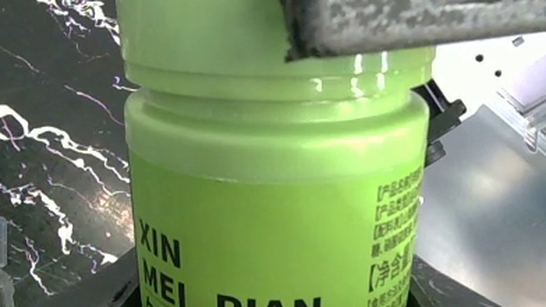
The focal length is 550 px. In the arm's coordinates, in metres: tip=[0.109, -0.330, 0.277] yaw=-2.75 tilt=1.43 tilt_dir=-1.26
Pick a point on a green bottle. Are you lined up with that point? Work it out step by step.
Green bottle: at (276, 168)
Spot straight below the gripper: (273, 237)
Offset right in the picture ≈ -0.039 m
Offset up in the picture ≈ -0.025 m (as if seen from straight overhead; perspective puts the point's pixel above the landing spot)
Picture right, in the arm's axes = (cos(yaw), sin(yaw)) = (cos(-2.75), sin(-2.75)) = (-0.924, -0.382)
Picture up, in the arm's axes = (-sin(yaw), cos(yaw)) = (0.382, -0.924)
Move = offset right × picture right + offset up × picture up = -0.039 × (-0.924, -0.382) + (-0.025) × (0.382, -0.924) = (0.026, 0.038) m
Goal = tip + move = (0.109, -0.330) + (0.026, 0.038) = (0.135, -0.292) m
Distance to move = √(0.026² + 0.038²) = 0.046 m
Lined up (within 0.02 m)? 0.046 ≥ 0.02, so no
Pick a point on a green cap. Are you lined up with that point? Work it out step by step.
Green cap: at (199, 9)
Spot straight below the gripper: (273, 237)
Offset right in the picture ≈ -0.053 m
Offset up in the picture ≈ -0.011 m (as if seen from straight overhead; perspective puts the point's pixel above the landing spot)
Picture right, in the arm's axes = (cos(yaw), sin(yaw)) = (cos(-2.75), sin(-2.75)) = (-0.924, -0.382)
Picture up, in the arm's axes = (-sin(yaw), cos(yaw)) = (0.382, -0.924)
Move = offset right × picture right + offset up × picture up = -0.053 × (-0.924, -0.382) + (-0.011) × (0.382, -0.924) = (0.045, 0.030) m
Goal = tip + move = (0.109, -0.330) + (0.045, 0.030) = (0.154, -0.300) m
Distance to move = √(0.045² + 0.030²) = 0.054 m
Lined up (within 0.02 m)? 0.054 ≥ 0.02, so no
